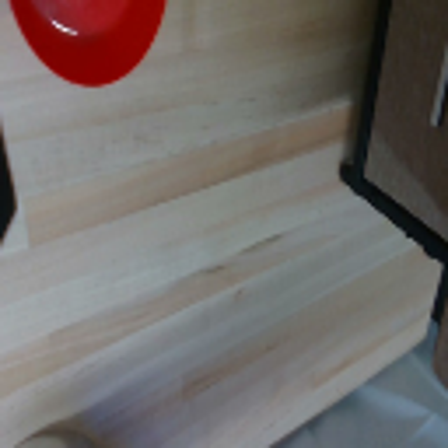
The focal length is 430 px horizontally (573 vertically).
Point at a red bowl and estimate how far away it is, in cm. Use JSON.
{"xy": [89, 33], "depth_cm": 33.3}
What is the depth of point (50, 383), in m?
0.419
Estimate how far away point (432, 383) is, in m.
0.850
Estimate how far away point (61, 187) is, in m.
0.367
